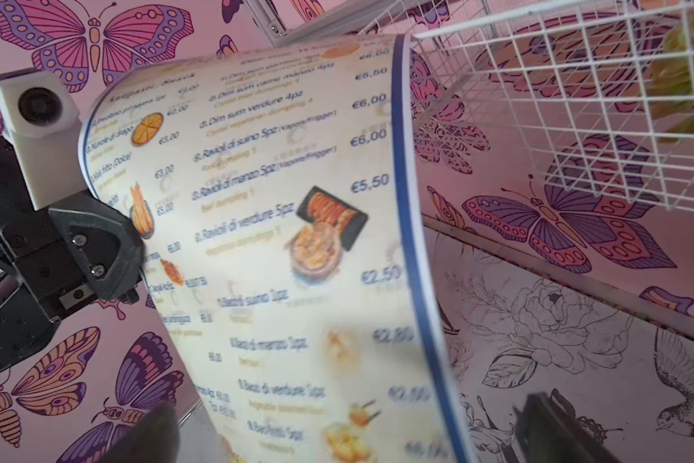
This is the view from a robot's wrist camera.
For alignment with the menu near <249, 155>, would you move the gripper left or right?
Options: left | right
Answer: left
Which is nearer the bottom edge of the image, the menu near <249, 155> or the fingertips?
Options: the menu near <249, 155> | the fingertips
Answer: the fingertips
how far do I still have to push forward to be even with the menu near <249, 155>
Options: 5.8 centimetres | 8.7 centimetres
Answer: 5.8 centimetres
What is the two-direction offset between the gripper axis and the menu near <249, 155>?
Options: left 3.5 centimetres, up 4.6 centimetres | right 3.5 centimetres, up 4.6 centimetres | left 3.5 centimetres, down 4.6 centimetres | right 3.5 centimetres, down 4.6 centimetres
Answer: left 3.5 centimetres, up 4.6 centimetres
